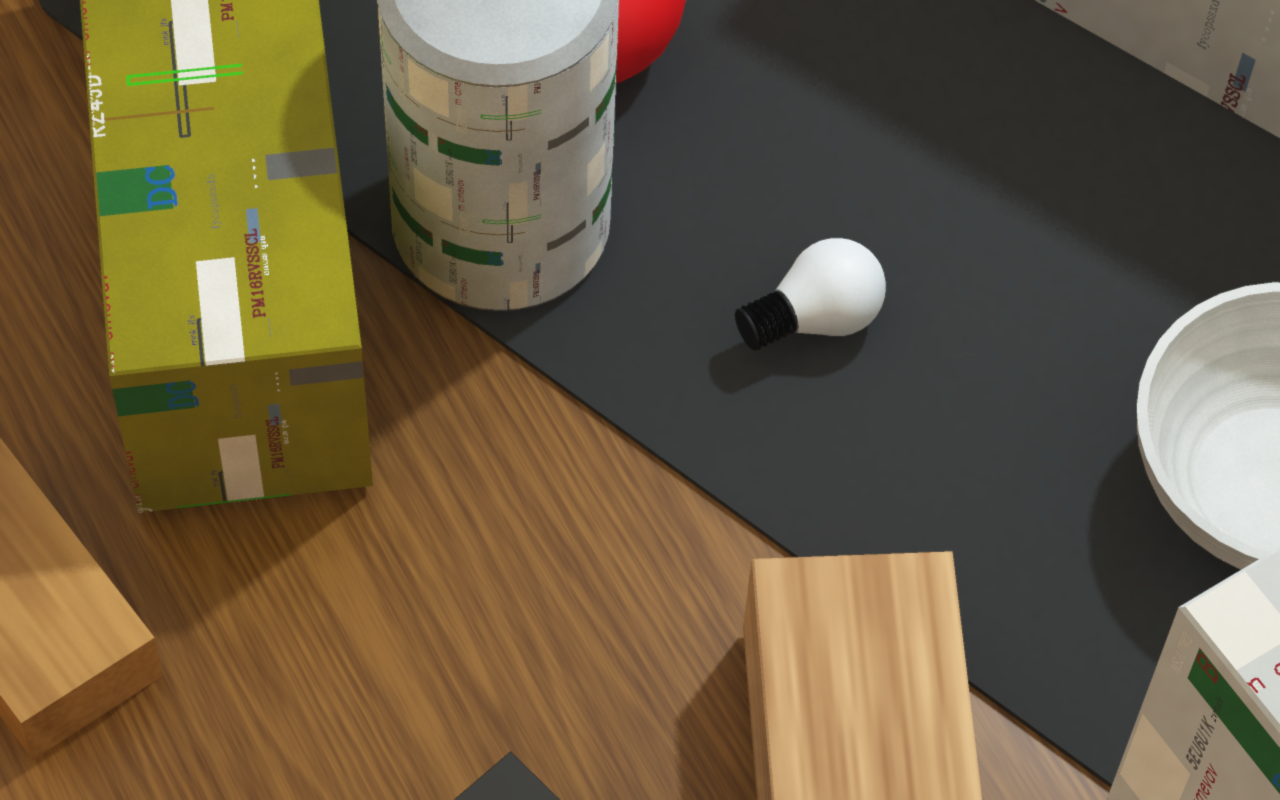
Give me the range from the camera to pixel (568, 755).
919 mm
Check: the bulb at (818, 295) nearer than 1800 mm to camera? True or false?
true
Taking depth into account, what's the distance between pixel (568, 755) and pixel (951, 491)?
139 mm
I'd like to know the distance between pixel (143, 34) and the can at (499, 143).
112 mm
Compute the depth of the can at (499, 143) in camera coordinates.
910 mm
What is the distance between the camera and pixel (143, 34)?
941 mm
Depth reading at pixel (574, 146)?
925 mm
